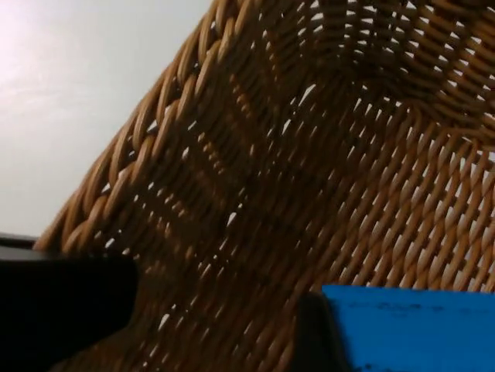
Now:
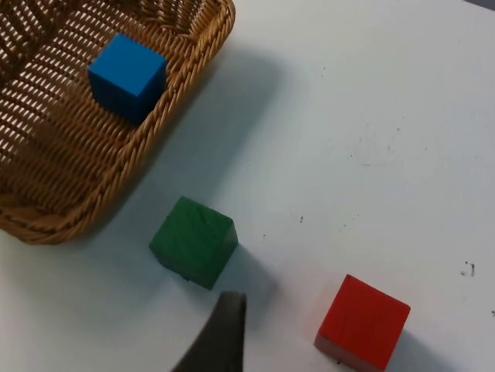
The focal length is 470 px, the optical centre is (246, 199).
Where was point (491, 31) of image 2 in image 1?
out of view
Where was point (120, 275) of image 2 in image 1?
out of view
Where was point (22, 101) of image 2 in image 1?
out of view
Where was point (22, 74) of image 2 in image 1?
out of view
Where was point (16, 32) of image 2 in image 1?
out of view
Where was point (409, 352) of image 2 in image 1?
out of view
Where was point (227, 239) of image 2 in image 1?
out of view
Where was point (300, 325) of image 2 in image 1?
out of view
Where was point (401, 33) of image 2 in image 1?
out of view
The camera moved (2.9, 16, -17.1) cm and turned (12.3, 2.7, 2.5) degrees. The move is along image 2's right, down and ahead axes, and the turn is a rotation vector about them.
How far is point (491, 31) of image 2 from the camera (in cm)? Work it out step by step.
Same point in image 1: out of view, so can't triangulate
Estimated depth ≈ 50.6 cm
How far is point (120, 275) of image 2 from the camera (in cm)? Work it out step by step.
Same point in image 1: out of view, so can't triangulate
Estimated depth ≈ 40.4 cm
